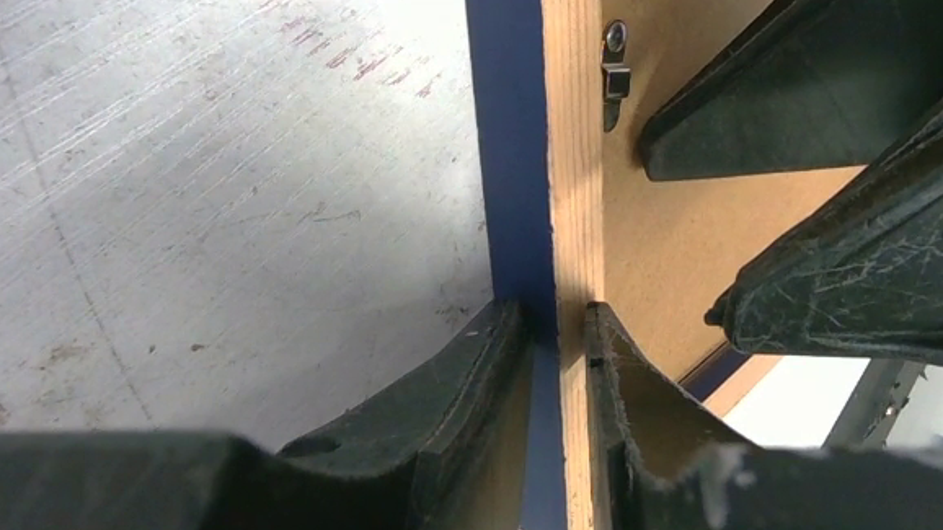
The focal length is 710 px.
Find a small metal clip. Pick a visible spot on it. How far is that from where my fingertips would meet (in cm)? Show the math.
Where the fingertips would meet: pixel (552, 314), depth ≈ 14.9 cm
Small metal clip: pixel (617, 70), depth ≈ 14.3 cm
Ahead = object depth - fingertip depth = 14.3 - 14.9 = -0.6 cm
Right of the fingertips ≈ 1.3 cm
Down from the fingertips ≈ -5.0 cm
Straight-line distance = √(ahead² + right² + down²) = √((-0.6)² + 1.3² + (-5.0)²) = 5.2 cm
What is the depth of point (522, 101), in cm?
12.5
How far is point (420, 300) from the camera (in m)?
0.14
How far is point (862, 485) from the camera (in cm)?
3.2
